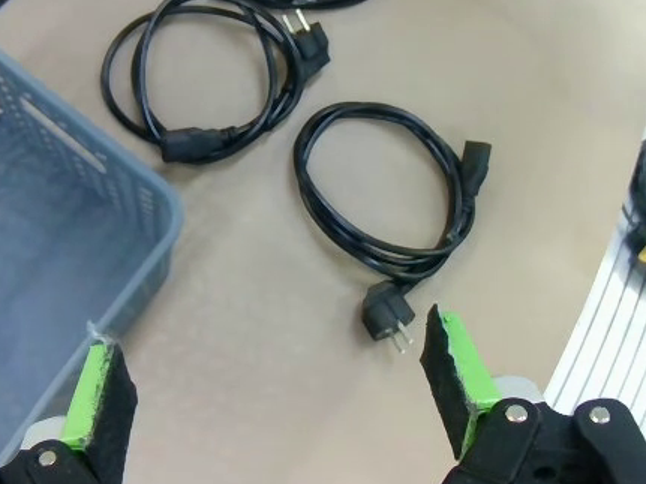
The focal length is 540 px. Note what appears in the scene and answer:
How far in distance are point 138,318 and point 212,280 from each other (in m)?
0.062

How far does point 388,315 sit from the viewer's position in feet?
1.283

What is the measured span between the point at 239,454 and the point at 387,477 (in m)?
0.115

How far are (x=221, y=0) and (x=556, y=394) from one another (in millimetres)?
564

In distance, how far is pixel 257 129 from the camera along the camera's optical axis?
1.357 feet

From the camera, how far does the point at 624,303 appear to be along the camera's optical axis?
64.5 centimetres

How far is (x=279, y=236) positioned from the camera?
41.8cm

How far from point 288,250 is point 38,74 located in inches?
10.33

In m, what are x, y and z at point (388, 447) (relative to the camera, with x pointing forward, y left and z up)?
(0.398, -0.052, -0.158)

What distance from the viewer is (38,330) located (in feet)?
1.180

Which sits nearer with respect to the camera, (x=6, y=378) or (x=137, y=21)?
(x=6, y=378)

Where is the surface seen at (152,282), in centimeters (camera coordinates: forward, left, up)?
(31.5, 10.2, -2.5)

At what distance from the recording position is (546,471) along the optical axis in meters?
0.098

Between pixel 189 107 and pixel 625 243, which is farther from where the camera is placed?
pixel 625 243

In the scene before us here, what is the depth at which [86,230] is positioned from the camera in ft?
1.262

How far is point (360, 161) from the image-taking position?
1.467 ft

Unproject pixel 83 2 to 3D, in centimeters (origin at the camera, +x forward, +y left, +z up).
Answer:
(42.8, 21.7, 21.7)

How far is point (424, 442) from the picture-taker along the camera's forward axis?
405 mm

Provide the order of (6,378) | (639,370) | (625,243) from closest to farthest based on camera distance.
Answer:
(6,378)
(639,370)
(625,243)

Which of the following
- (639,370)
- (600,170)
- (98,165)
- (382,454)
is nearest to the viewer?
(98,165)

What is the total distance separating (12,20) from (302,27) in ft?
0.876

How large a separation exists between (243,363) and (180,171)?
0.155 m

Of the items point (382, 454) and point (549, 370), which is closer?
point (382, 454)
